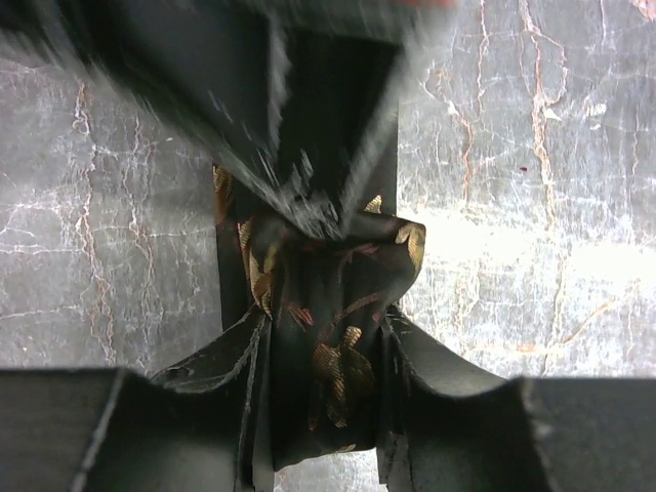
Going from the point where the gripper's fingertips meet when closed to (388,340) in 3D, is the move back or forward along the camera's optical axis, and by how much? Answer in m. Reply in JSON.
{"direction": "back", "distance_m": 0.043}

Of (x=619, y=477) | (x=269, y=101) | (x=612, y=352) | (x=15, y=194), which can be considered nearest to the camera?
(x=619, y=477)

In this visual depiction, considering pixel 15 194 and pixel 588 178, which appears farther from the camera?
pixel 588 178

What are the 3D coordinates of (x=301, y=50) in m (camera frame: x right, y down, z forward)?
(-0.006, -0.037, 0.074)

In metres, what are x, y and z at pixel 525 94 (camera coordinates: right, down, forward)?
(0.085, -0.068, 0.177)

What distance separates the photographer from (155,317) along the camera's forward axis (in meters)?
0.153

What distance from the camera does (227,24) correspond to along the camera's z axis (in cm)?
7.0

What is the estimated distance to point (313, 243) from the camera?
0.121 meters

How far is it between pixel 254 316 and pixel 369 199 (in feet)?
0.217

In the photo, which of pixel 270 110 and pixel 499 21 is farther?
pixel 499 21

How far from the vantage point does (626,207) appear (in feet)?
0.591

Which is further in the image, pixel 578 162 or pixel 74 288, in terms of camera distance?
pixel 578 162

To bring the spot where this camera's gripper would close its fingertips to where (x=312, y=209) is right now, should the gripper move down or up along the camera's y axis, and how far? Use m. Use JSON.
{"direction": "up", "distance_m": 0.029}

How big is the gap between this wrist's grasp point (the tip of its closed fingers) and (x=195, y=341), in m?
0.055

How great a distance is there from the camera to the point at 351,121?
0.087 m

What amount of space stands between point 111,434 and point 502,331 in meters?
0.166

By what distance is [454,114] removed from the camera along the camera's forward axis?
17.2 cm

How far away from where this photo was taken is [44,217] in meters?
0.150

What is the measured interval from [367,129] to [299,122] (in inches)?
0.58

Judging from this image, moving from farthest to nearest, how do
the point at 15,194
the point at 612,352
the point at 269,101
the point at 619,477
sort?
the point at 612,352 > the point at 15,194 > the point at 269,101 > the point at 619,477

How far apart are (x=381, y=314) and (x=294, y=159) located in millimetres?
52

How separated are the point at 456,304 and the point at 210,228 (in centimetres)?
10.5

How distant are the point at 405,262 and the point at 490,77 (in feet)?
0.344

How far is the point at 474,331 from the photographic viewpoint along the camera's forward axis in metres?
0.168

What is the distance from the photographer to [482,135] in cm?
17.3

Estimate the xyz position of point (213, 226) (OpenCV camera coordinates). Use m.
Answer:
(-0.047, -0.008, 0.158)

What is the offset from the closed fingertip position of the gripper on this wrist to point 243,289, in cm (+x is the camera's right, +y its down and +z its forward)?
(-3.3, -0.3, 0.4)
